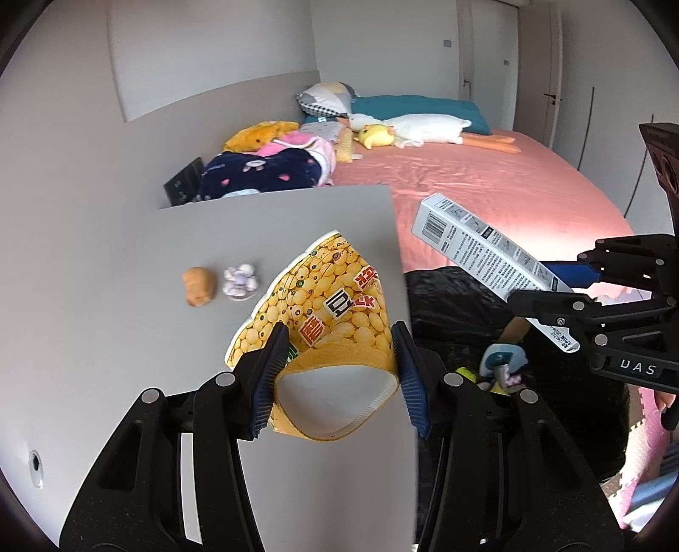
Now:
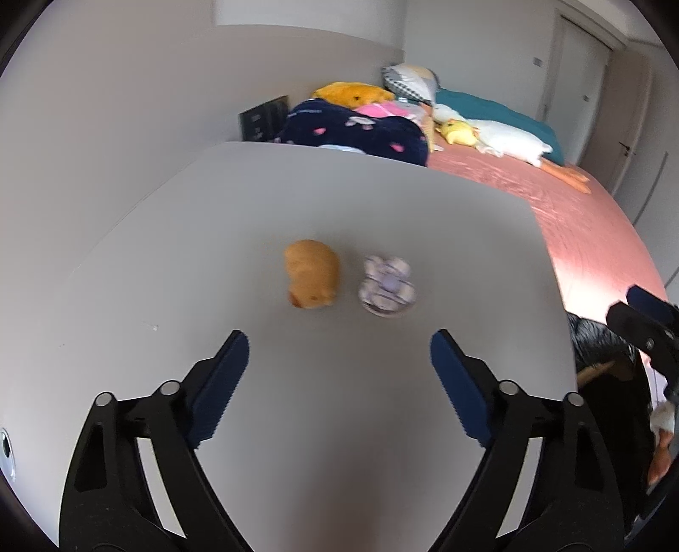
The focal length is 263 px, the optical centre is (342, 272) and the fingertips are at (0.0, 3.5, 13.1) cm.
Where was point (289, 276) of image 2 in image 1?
[186, 289]
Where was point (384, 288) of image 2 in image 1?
[237, 284]
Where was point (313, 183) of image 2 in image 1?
[210, 229]
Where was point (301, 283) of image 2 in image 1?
[191, 292]
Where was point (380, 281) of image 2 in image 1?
[234, 280]
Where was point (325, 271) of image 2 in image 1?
[201, 282]
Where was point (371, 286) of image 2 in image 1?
[230, 284]
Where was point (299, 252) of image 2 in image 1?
[188, 275]
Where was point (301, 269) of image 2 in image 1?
[190, 284]
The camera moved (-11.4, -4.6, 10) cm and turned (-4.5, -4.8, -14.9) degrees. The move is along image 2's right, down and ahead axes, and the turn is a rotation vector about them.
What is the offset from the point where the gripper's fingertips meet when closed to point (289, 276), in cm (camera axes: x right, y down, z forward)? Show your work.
Match in image 1: (186, 289)
Lens distortion: too large to triangulate
Depth by eye ≈ 19.1 cm
Right of the camera = (x − centre x) × depth ÷ focal length = (289 − 342) × 19.1 ÷ 263 = -3.8 cm
Down from the camera = (y − centre y) × depth ÷ focal length = (276 − 272) × 19.1 ÷ 263 = 0.3 cm
Offset = (right, down, depth) − fingertips = (-3.8, 0.3, 19.1) − (0.0, 3.5, 13.1) = (-3.8, -3.2, 6.0) cm
Would the fingertips close on that exact spot? no
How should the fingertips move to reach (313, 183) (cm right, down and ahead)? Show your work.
Match in image 1: (210, 229)
Lens distortion: too large to triangulate
Depth by eye ≈ 28.0 cm
Right of the camera ≈ -3.2 cm
Down from the camera ≈ -9.9 cm
Offset = (right, down, depth) − fingertips = (-3.2, -9.9, 28.0) − (0.0, 3.5, 13.1) = (-3.2, -13.4, 14.9) cm
Would the fingertips close on that exact spot? no
